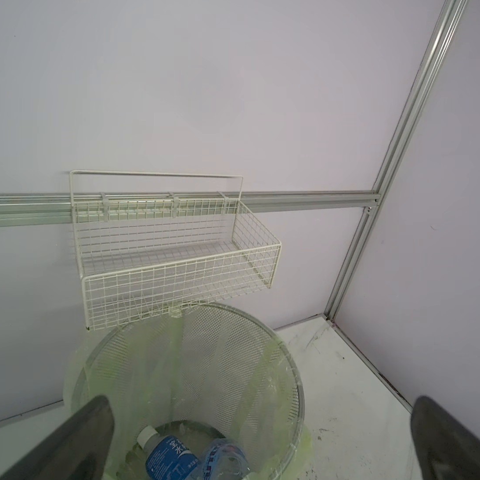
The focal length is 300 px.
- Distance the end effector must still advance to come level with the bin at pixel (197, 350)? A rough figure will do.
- Approximately 306 millimetres.
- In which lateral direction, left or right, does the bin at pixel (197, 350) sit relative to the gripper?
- It's left for the bin at pixel (197, 350).
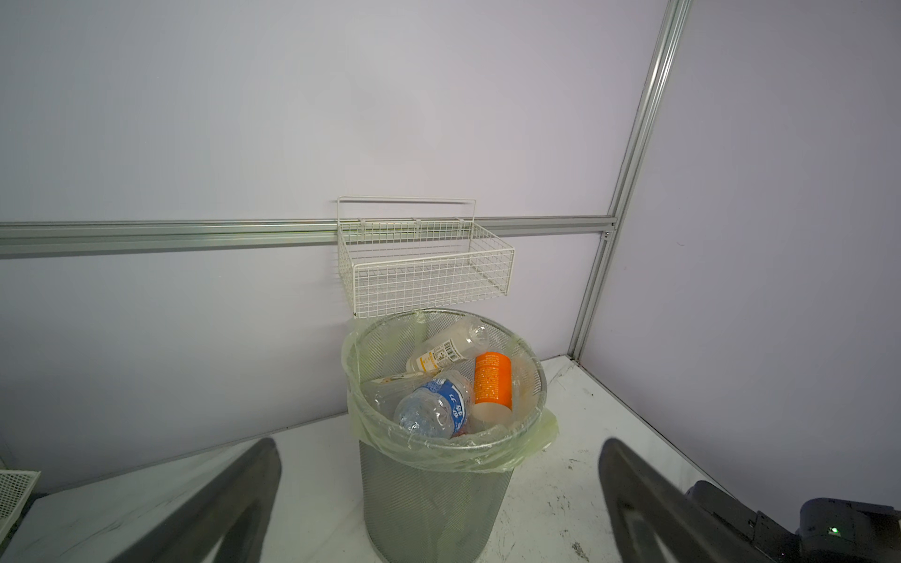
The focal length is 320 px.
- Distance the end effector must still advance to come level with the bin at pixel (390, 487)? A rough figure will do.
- Approximately 175 millimetres.
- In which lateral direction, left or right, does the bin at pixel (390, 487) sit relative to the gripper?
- It's left for the bin at pixel (390, 487).
